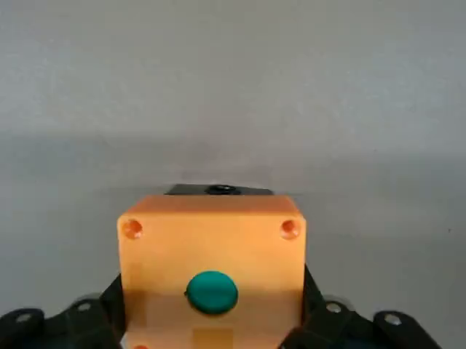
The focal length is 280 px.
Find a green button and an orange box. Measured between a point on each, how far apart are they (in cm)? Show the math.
Green button: pixel (212, 292), depth: about 11.8 cm
Orange box: pixel (210, 262), depth: about 11.6 cm
Offset in the image plane: about 1.3 cm
Depth offset = 11.8 - 11.6 = 0.2 cm
Total distance = sqrt(offset in the image plane^2 + depth offset^2) = sqrt(1.3^2 + 0.2^2) = 1.3 cm
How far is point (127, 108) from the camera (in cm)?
18.3
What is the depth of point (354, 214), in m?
0.196
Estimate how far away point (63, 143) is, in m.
0.186
